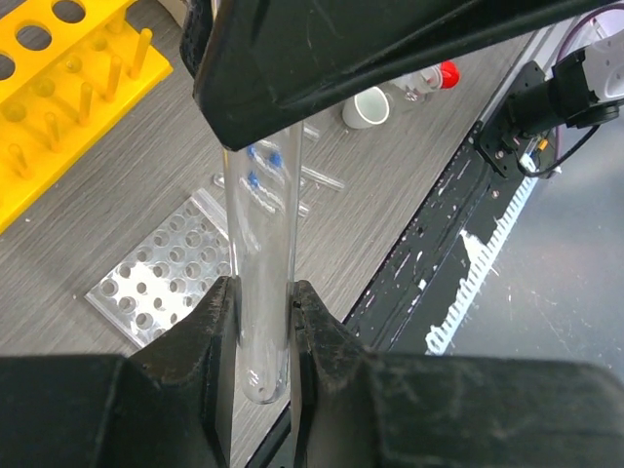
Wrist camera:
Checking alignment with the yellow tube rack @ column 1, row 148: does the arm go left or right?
left

